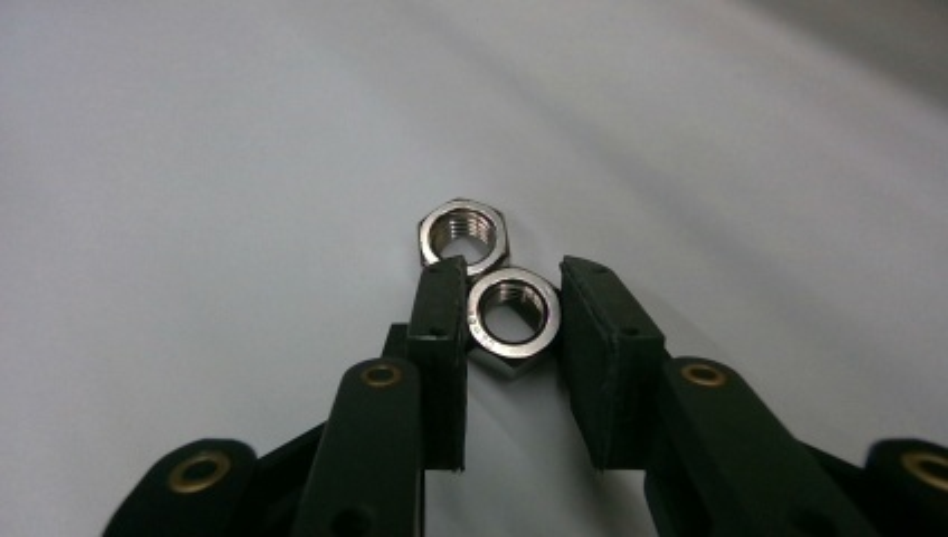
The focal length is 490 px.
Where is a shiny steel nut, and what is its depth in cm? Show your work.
Position in the image: (461, 218)
Opposite edges: (419, 239), (506, 239)
Apparent span = 506 − 419 = 87 px
Real span ≈ 1.8 cm
Depth = focal length × real span ÷ apparent span = 490 × 1.8 ÷ 87 = 10.1 cm
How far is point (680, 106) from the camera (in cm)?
14.1
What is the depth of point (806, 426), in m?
0.099
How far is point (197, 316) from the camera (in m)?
0.115
